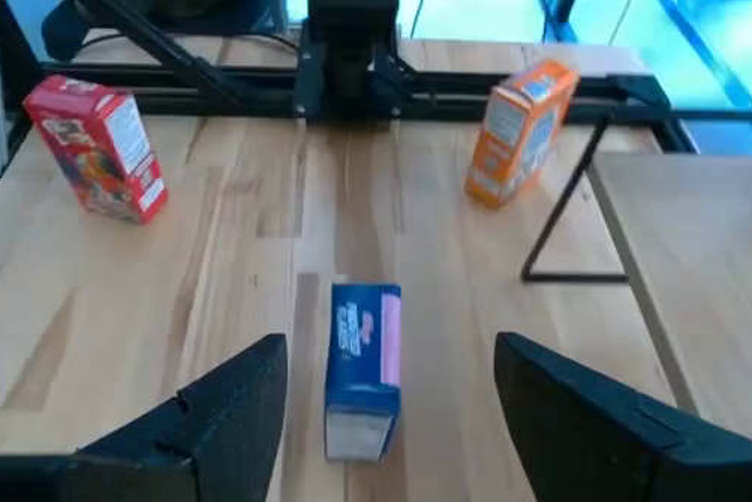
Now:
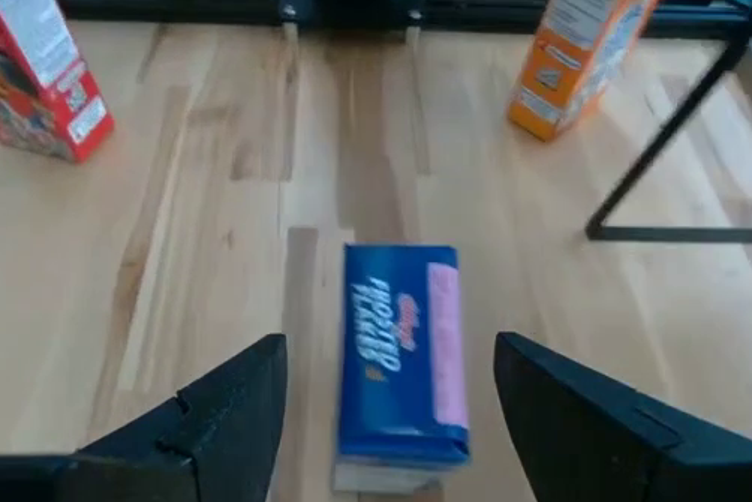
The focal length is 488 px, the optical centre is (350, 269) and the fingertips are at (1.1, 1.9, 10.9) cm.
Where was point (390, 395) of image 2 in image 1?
[354, 368]
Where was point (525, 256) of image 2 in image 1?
[474, 294]
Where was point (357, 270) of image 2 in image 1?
[339, 298]
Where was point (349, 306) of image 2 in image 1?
[334, 322]
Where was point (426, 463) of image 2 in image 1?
[377, 411]
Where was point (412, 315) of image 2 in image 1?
[370, 323]
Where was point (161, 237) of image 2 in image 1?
[204, 279]
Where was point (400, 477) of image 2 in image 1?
[365, 430]
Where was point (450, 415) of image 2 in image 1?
[389, 380]
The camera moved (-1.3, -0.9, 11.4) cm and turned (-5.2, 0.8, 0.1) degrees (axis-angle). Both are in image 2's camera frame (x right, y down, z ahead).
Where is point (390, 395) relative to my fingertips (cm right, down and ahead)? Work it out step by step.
In image 1: (354, 368)
Lens distortion: small
Corrected for the turn = (354, 368) rotated by (5.2, -0.8, -0.1) degrees = (347, 323)
Disparity in y = 323 - 395 = -72 px
Pixels from centre = 323 - 269 = 54 px
Depth = (focal length * move down - pixels from centre * move ahead) / disparity = (488 * (-0.9) - 54 * 11.4) / (-72) = (-439.2 - 615.6) / (-72) = -1054.8 / (-72) = 14.6 cm
Right of the camera = (x - centre x) * depth / focal length = (390 - 350) * 14.6 / 488 = 1.2 cm
Down from the camera = (y - centre y) * depth / focal length = (395 - 269) * 14.6 / 488 = 3.8 cm
Offset = (right, down, depth) - fingertips = (1.2, 3.8, 14.6) - (1.1, 1.9, 10.9) = (0.1, 1.9, 3.7) cm
Would the fingertips close on that exact spot? no
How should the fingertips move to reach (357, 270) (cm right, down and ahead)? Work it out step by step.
In image 1: (339, 298)
Lens distortion: small
Corrected for the turn = (339, 298) rotated by (5.2, -0.8, -0.1) degrees = (332, 254)
Disparity in x = 332 - 357 = -25 px
Pixels from centre = 332 - 350 = -18 px
Depth = (focal length * move right - pixels from centre * move ahead) / disparity = (488 * (-1.3) - (-18) * 11.4) / (-25) = (-634.4 - (-205.2)) / (-25) = -429.2 / (-25) = 17.2 cm
Right of the camera = (x - centre x) * depth / focal length = (357 - 350) * 17.2 / 488 = 0.2 cm
Down from the camera = (y - centre y) * depth / focal length = (270 - 269) * 17.2 / 488 = 0.0 cm
Offset = (right, down, depth) - fingertips = (0.2, 0.0, 17.2) - (1.1, 1.9, 10.9) = (-0.9, -1.9, 6.3) cm
Would the fingertips close on that exact spot? no
